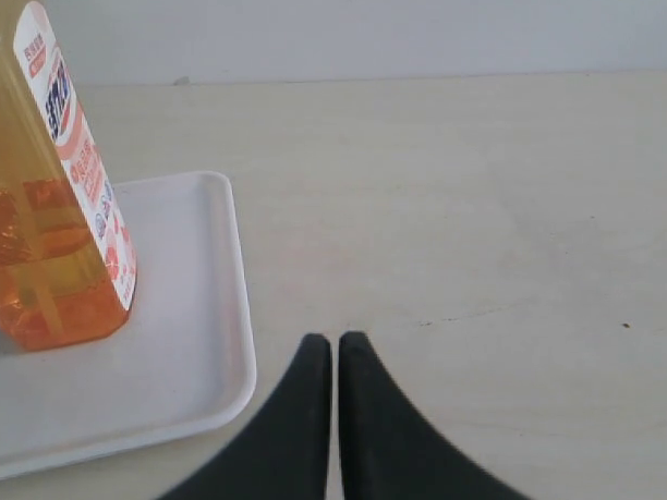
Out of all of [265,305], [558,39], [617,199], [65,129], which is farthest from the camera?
[558,39]

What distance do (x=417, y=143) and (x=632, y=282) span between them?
236mm

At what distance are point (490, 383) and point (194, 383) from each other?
0.560 ft

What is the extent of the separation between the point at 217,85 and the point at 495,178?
372 millimetres

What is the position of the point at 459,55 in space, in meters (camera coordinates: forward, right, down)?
(0.627, 0.148, -0.230)

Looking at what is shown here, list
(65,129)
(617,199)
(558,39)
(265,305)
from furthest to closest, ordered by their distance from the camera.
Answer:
(558,39) > (617,199) > (265,305) > (65,129)

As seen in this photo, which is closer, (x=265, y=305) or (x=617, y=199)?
(x=265, y=305)

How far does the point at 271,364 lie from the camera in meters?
0.326

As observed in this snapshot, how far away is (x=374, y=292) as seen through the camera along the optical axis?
1.209 ft

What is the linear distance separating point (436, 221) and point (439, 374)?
14.7 cm

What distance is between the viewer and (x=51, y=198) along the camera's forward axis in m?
0.277

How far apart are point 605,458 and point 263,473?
26.2 cm

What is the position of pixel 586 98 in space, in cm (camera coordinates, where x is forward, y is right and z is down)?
(58.4, 27.7, -16.6)

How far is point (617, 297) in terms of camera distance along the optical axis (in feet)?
1.165

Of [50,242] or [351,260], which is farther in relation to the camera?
[351,260]

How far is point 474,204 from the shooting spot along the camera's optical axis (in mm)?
442

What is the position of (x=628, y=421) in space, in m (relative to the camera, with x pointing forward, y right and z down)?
(0.288, 0.155, 0.090)

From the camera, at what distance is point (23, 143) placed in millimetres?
255

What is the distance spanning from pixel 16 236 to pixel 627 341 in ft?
1.148

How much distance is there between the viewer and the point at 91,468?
11.13 inches

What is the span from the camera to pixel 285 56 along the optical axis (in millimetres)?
634

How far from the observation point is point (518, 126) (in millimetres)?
540

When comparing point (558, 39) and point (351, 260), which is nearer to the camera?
point (351, 260)
